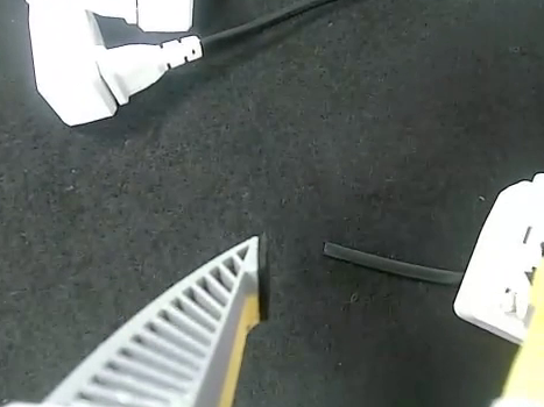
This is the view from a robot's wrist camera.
- the point at (464,226) range from camera: 19 centimeters
- range the point at (301,319) to the point at (477,50): 13 centimeters
- the point at (477,50) distance from viewpoint: 21 centimeters
